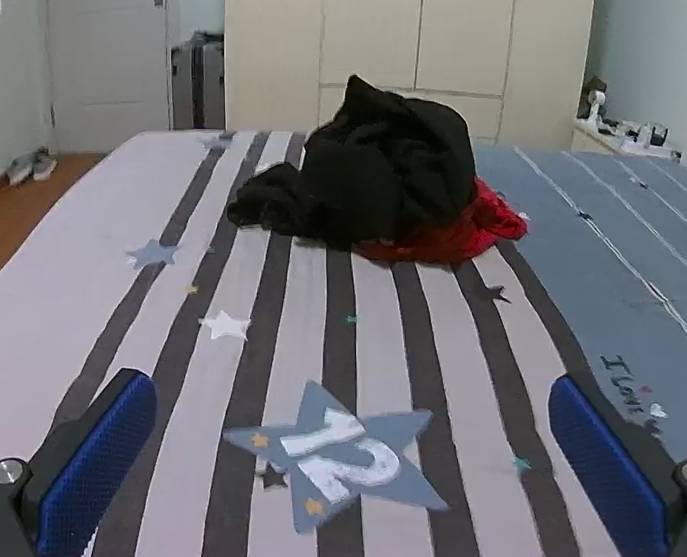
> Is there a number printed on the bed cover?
Yes, there is.
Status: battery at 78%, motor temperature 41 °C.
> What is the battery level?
The battery is at 78%.
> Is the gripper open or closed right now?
It is open.
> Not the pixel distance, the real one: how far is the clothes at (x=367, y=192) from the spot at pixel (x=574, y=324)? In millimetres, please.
397 millimetres.
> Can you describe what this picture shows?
A heap of black and red fabric lies on a bed with a striped, star-patterned cover, with a door and pale cabinets in the background.
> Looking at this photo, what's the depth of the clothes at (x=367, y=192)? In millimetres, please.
755 millimetres.
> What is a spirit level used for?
A spirit level is used to check whether a surface is perfectly horizontal or vertical.
